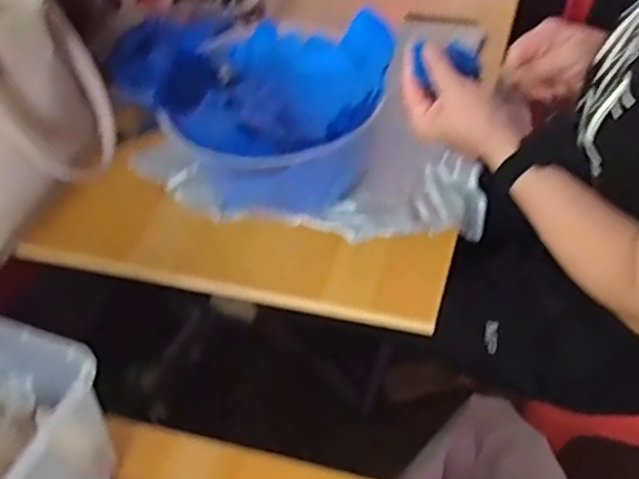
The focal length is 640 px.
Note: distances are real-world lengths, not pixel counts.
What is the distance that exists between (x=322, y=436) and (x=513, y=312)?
0.467 metres

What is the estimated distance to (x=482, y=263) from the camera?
692 millimetres

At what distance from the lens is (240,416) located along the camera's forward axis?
1045 mm

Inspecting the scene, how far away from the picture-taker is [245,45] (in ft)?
2.443

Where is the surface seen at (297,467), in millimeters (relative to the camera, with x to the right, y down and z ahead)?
(-19, 199, 536)

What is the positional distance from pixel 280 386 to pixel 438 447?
0.301 metres

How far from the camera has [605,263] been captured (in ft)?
1.773

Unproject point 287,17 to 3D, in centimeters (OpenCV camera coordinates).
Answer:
(-4.7, -34.7, 107.0)

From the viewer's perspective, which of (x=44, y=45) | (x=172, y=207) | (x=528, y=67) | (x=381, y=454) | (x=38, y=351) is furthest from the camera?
(x=381, y=454)

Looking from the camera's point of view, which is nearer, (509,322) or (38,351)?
(38,351)

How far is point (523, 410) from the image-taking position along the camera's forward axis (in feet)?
2.814

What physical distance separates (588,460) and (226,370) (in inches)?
25.36

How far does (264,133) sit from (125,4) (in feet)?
1.400

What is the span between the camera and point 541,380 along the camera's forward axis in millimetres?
669

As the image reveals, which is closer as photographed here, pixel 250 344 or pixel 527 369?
pixel 527 369

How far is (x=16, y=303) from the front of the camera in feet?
3.564

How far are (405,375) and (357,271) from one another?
0.450m

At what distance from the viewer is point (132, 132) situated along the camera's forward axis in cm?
83.2

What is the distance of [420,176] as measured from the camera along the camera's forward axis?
2.310ft

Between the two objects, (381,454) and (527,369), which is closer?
(527,369)

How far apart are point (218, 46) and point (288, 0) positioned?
371 mm

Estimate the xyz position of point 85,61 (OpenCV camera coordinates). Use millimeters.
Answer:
(-234, -175, 682)

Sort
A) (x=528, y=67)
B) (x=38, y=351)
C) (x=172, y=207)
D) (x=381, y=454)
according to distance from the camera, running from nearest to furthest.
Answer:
(x=38, y=351), (x=528, y=67), (x=172, y=207), (x=381, y=454)
